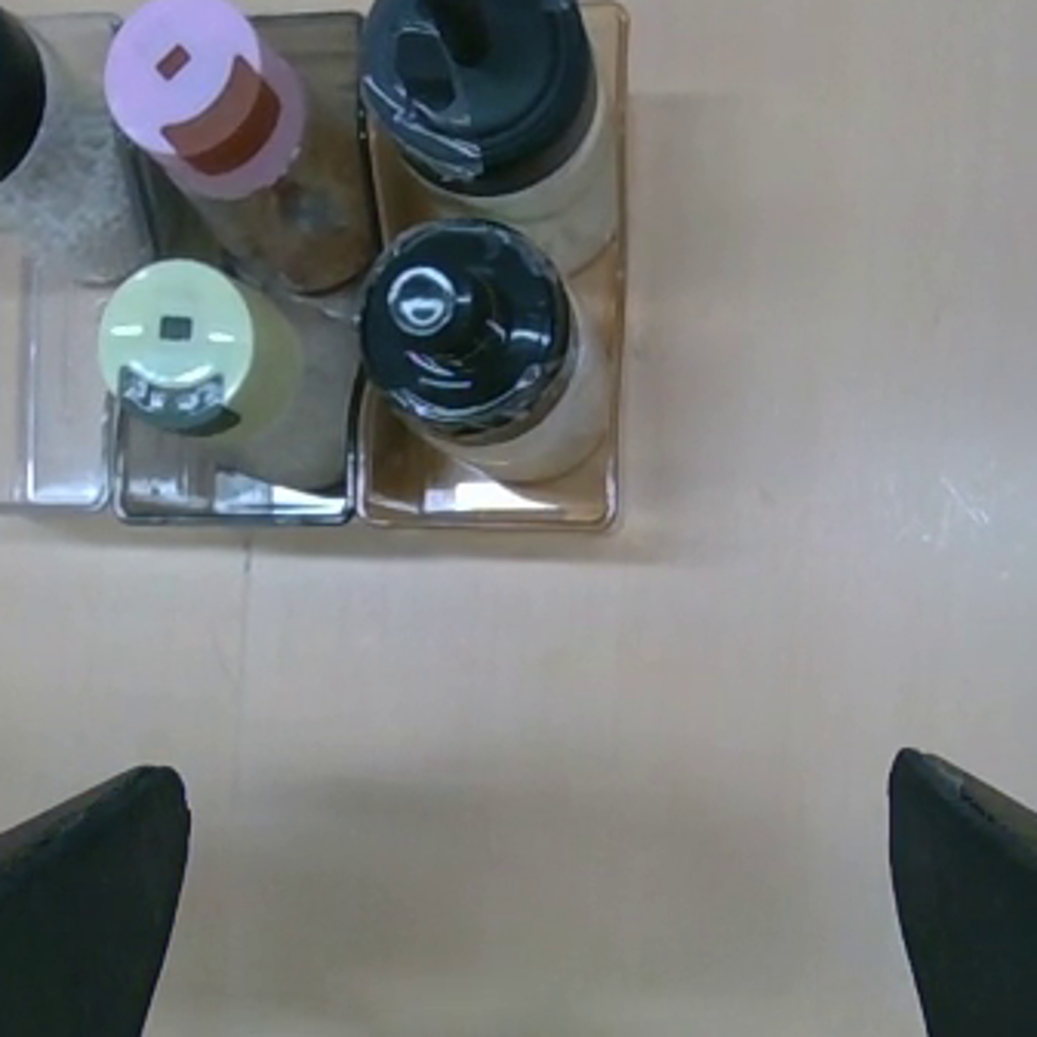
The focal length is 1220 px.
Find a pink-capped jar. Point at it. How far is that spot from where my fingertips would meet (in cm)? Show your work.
Where the fingertips would meet: at (532, 791), depth ≈ 14.9 cm
Pink-capped jar: at (204, 93), depth ≈ 33.0 cm
Ahead = object depth - fingertip depth = 33.0 - 14.9 = 18.1 cm
Right of the fingertips ≈ -9.6 cm
Down from the fingertips ≈ -16.7 cm
Total distance = √(ahead² + right² + down²) = √(18.1² + (-9.6)² + (-16.7)²) = 26.4 cm
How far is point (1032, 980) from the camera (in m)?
0.101
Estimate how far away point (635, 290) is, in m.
0.426
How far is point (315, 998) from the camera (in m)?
0.442
